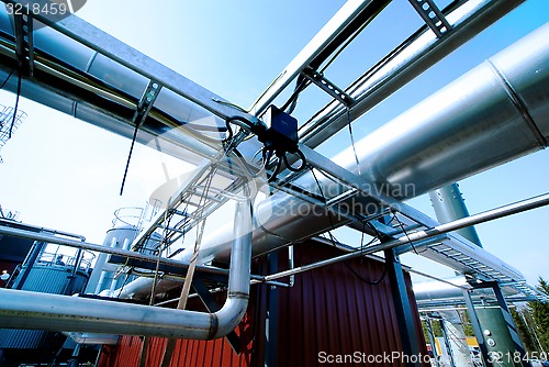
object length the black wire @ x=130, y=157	0.46m
